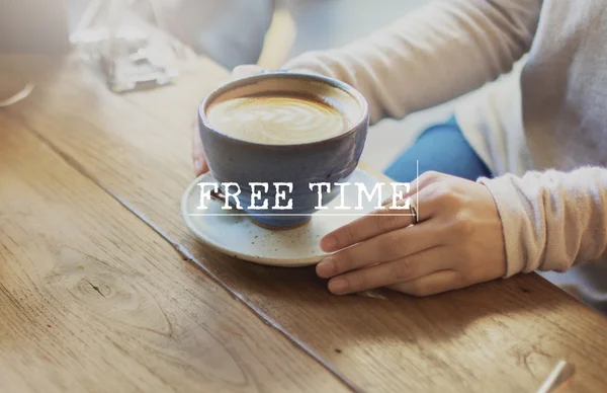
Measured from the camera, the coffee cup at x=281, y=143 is 0.59 metres away.
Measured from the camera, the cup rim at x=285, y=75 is 0.66 metres away.
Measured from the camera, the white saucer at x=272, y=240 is 0.63 metres away.
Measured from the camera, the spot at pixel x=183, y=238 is 0.64 metres away.
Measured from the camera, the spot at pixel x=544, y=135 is 0.84 metres away.
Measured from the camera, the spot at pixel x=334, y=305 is 0.59 metres away.
